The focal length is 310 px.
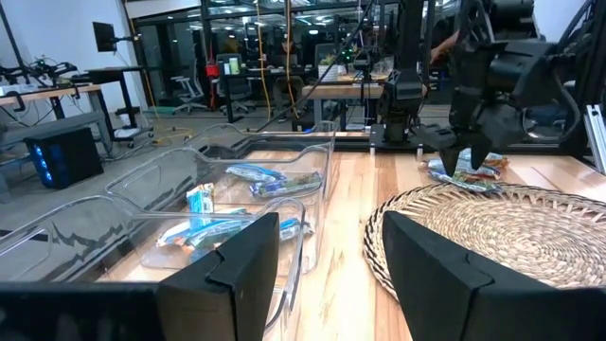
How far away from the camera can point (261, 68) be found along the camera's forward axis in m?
3.964

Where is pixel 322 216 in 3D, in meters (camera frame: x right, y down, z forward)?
(0.026, 0.066, 0.478)

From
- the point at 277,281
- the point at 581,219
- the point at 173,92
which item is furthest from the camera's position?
the point at 173,92

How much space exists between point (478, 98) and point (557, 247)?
0.217 m

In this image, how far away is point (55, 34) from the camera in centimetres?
368.3

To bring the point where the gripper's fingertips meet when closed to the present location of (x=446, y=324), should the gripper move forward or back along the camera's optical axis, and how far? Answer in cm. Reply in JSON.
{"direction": "back", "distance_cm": 4.2}

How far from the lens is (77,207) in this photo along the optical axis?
318mm

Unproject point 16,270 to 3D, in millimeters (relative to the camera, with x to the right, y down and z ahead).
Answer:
(-278, 93, 292)

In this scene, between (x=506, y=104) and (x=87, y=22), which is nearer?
(x=506, y=104)

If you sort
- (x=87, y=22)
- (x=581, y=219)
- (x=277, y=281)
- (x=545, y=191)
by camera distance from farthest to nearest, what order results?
(x=87, y=22)
(x=545, y=191)
(x=581, y=219)
(x=277, y=281)

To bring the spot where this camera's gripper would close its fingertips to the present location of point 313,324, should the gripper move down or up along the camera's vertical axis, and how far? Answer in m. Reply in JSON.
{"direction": "down", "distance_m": 0.123}

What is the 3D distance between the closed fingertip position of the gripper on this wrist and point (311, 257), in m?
0.285

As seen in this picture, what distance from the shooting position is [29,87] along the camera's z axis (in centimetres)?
287.8

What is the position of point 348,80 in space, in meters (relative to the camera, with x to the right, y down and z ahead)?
(0.301, -0.644, 2.125)

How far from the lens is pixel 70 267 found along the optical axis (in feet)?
1.094

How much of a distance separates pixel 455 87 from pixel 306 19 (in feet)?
13.427

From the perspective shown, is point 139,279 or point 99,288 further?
point 139,279

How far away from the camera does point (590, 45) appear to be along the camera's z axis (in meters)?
0.572

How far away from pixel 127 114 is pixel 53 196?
6.900 ft

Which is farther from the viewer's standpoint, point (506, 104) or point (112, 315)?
point (506, 104)

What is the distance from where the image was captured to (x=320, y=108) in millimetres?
2027

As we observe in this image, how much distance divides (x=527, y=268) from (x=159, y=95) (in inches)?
216.92

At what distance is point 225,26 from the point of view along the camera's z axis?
4307 mm

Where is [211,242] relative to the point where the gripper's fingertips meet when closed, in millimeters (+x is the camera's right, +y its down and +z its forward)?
(-124, 65, 263)

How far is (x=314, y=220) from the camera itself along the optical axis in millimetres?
463

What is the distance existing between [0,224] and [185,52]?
3.349 metres

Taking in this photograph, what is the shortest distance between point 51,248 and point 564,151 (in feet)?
2.939
